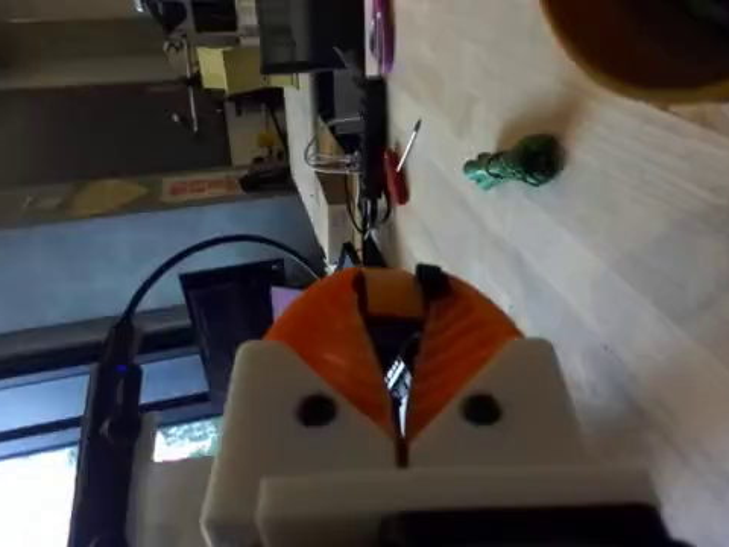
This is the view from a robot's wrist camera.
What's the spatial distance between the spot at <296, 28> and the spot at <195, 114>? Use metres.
3.629 metres
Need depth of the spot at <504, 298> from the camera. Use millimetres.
455 millimetres
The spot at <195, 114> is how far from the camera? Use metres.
5.319 metres
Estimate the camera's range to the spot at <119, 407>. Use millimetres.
325 millimetres
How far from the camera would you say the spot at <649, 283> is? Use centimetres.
29.0 centimetres
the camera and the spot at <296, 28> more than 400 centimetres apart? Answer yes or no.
No
